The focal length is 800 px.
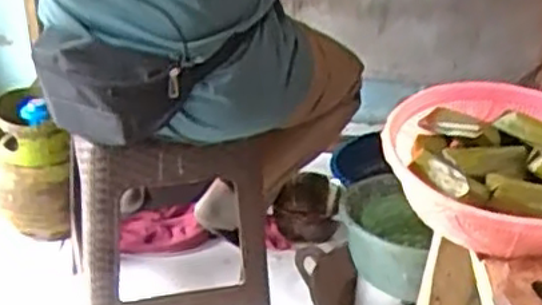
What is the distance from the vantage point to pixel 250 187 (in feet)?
4.362

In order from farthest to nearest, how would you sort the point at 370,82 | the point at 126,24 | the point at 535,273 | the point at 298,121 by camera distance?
the point at 370,82
the point at 298,121
the point at 126,24
the point at 535,273

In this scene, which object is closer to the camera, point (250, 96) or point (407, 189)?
point (407, 189)

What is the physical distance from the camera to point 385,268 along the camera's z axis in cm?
128.8

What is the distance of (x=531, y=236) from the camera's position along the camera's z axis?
723 mm

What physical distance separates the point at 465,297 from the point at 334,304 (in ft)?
2.135

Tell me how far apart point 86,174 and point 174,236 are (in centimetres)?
51.0

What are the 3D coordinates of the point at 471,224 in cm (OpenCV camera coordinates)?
(18.3, 6.5, 73.8)

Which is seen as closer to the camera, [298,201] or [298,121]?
[298,121]

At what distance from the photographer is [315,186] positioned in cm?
177.8

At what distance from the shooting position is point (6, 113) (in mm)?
1752

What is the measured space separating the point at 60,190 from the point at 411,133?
1.007 metres

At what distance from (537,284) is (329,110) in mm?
754

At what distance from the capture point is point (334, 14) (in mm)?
2048

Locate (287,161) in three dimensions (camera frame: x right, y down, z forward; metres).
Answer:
(0.029, 0.016, 1.402)

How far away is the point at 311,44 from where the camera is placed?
4.402 ft

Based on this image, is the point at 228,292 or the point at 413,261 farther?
the point at 228,292

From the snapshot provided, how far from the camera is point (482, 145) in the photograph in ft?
2.706

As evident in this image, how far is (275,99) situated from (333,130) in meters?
0.249

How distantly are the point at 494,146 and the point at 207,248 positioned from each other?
37.62 inches

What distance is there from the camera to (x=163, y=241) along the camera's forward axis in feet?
5.800

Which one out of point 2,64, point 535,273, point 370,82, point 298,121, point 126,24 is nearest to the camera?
point 535,273

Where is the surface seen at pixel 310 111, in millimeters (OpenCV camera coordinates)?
(67, -70, 1388)
